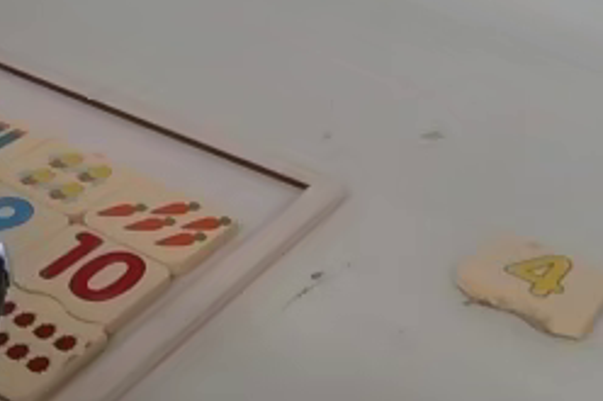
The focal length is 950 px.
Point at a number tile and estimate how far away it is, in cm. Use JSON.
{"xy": [516, 275], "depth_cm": 25.6}
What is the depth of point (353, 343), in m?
0.237
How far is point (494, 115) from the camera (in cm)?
33.2
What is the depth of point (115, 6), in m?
0.400
